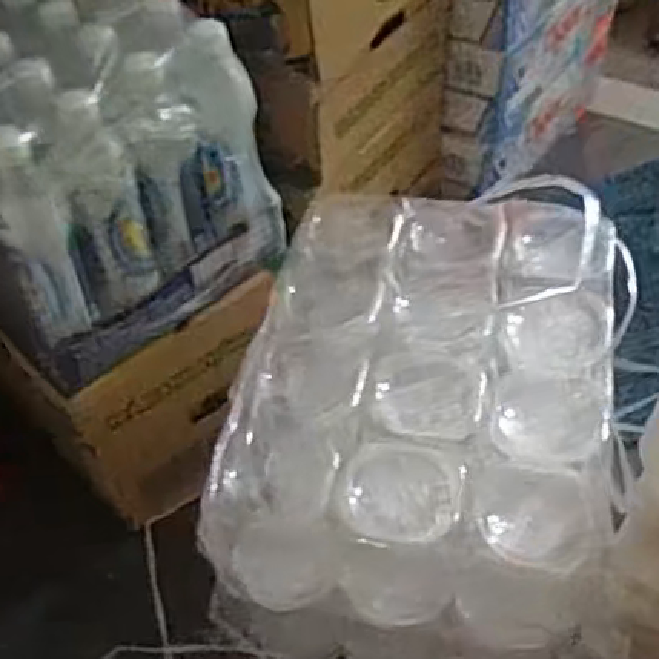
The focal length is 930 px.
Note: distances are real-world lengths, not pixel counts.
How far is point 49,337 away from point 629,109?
1.379 m

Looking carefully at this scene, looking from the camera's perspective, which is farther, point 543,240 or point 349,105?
point 349,105

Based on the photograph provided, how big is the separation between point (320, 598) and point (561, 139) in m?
0.944

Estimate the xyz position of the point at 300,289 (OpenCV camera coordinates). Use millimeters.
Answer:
(-27, -34, 847)

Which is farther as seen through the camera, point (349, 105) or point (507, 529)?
point (349, 105)

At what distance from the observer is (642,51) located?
6.310 ft

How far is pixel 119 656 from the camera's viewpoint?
87.2 cm

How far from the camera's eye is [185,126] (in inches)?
31.43

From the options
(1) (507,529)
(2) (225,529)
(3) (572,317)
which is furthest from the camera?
(3) (572,317)

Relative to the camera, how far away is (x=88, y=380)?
0.834m

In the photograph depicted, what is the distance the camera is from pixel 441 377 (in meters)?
0.754

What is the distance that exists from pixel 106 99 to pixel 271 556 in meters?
0.384

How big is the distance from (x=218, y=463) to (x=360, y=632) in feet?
0.806

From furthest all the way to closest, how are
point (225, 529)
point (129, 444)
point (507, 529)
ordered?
point (129, 444)
point (225, 529)
point (507, 529)

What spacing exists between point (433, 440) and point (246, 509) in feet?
0.498

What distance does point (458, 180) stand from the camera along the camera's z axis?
1.249 metres

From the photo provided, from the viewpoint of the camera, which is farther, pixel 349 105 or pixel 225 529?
pixel 349 105

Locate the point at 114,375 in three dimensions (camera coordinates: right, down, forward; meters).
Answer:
(-0.199, 0.043, 0.859)

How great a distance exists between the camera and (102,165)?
762mm

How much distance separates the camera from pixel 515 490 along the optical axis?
0.673m

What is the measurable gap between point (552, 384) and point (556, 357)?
3.1 cm

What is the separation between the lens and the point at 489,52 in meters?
1.145

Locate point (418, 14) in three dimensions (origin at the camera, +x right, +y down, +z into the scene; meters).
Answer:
(0.096, -0.337, 1.063)
